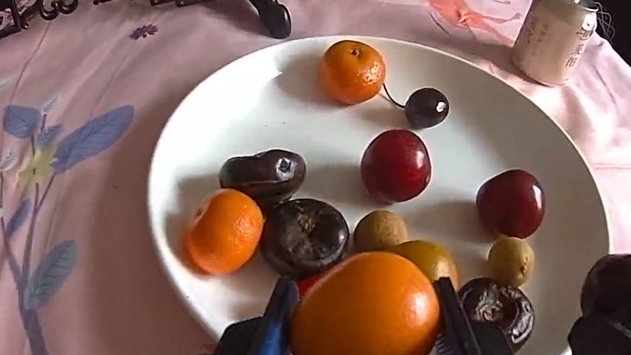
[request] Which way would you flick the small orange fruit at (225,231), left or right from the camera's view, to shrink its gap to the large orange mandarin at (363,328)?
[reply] right
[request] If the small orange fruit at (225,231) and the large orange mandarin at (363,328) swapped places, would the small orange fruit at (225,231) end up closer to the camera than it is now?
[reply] yes
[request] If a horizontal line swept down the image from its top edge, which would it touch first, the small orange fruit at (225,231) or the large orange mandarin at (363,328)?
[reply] the small orange fruit
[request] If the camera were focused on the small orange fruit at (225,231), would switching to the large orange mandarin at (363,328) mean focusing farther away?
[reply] no
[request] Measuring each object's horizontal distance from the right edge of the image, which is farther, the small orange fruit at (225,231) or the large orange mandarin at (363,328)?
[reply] the small orange fruit
